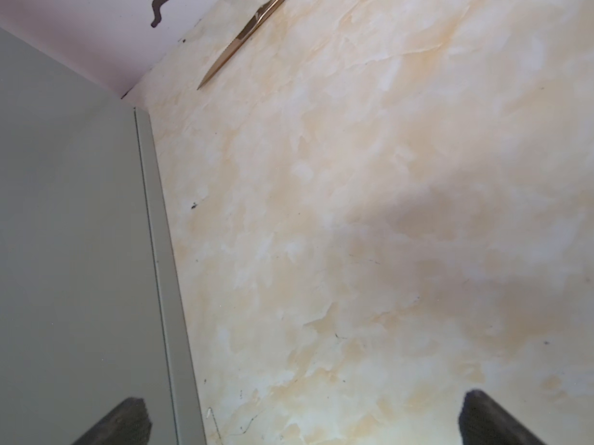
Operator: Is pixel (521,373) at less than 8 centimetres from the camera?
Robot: nope
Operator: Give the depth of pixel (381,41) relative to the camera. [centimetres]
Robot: It's about 23.8 centimetres away.
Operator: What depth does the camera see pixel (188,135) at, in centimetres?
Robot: It's about 38.8 centimetres away.
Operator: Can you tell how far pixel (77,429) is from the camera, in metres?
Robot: It's 0.189 metres away.
